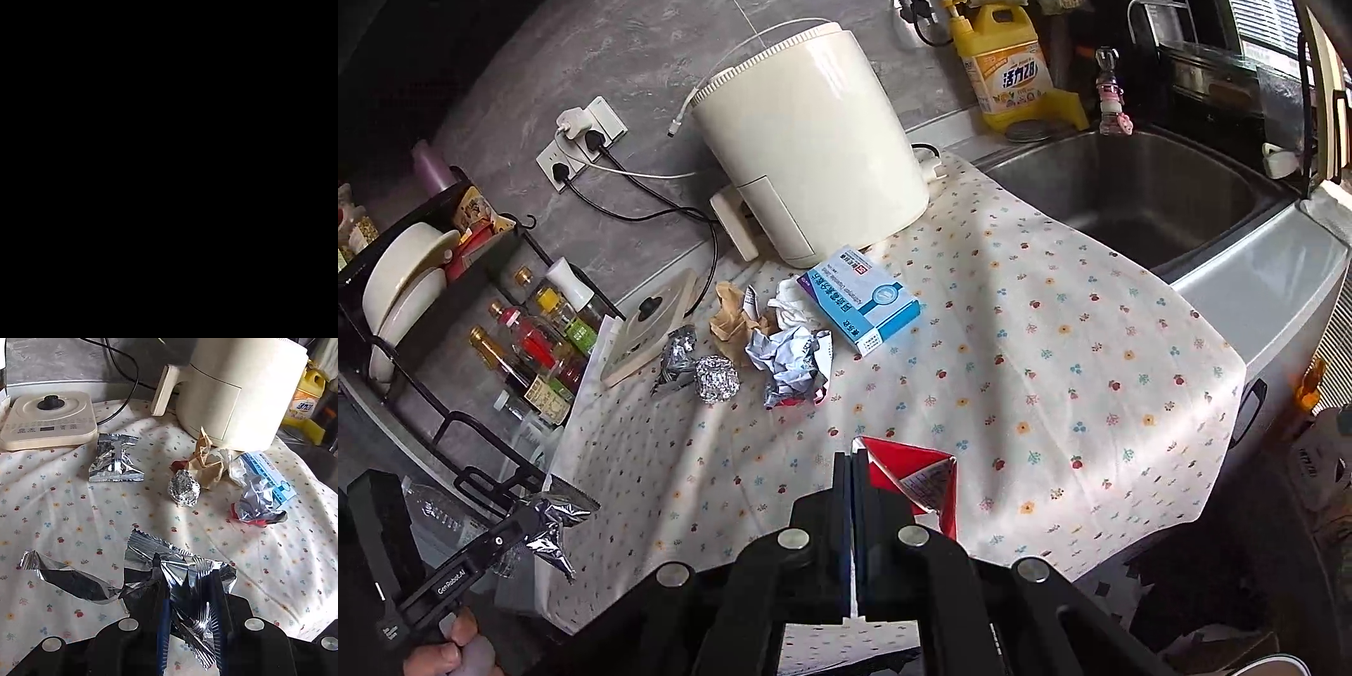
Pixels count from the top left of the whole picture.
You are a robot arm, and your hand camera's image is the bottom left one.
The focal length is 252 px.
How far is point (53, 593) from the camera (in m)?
0.20
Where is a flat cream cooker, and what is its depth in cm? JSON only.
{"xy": [48, 426], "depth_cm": 35.4}
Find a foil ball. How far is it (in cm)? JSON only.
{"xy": [185, 494], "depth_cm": 31.8}
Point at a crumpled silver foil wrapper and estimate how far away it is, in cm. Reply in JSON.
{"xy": [181, 572], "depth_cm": 12.0}
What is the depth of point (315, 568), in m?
0.32
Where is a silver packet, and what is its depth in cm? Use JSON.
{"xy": [115, 459], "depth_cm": 32.7}
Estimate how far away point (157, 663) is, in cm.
6.2
